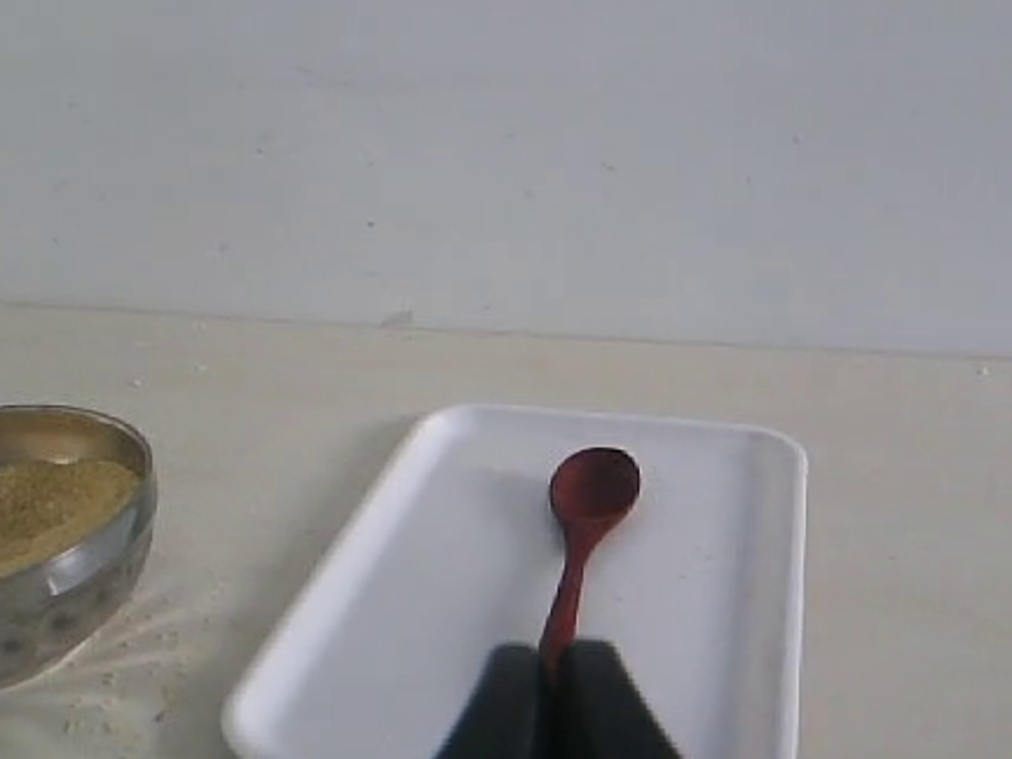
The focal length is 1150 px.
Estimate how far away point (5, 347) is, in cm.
70.2
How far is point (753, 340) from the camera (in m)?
0.692
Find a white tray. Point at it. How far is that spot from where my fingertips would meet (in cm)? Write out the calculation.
Where the fingertips would meet: at (553, 723), depth ≈ 12.0 cm
White tray: at (441, 570), depth ≈ 49.2 cm
Ahead = object depth - fingertip depth = 49.2 - 12.0 = 37.2 cm
Right of the fingertips ≈ -5.0 cm
Down from the fingertips ≈ 3.4 cm
Straight-line distance = √(ahead² + right² + down²) = √(37.2² + (-5.0)² + 3.4²) = 37.7 cm
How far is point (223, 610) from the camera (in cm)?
47.3
